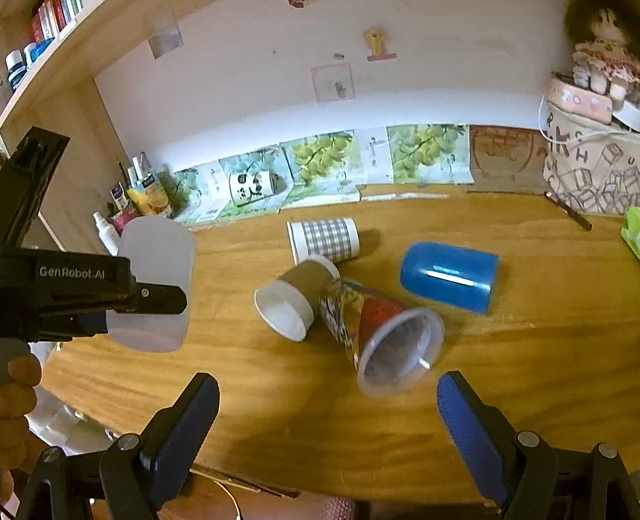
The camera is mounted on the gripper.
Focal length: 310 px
Q1. which one is more distant the panda cup at pixel column 254, row 184 or the spot at pixel column 474, row 488
A1. the panda cup at pixel column 254, row 184

Q2. Calculate the distance from the spot at pixel column 427, row 152 to the panda cup at pixel column 254, row 184.
A2. 33.9 cm

Q3. Can you measure the spot at pixel column 568, row 158 to the spot at pixel column 314, row 299?
A3. 45.4 cm

Q4. Give me the range from the camera to the spot at pixel column 568, row 158.
A4. 36.0 cm

Q5. Which object, the spot at pixel column 314, row 299 or the spot at pixel column 255, row 217, has more distance to the camera?
A5. the spot at pixel column 255, row 217

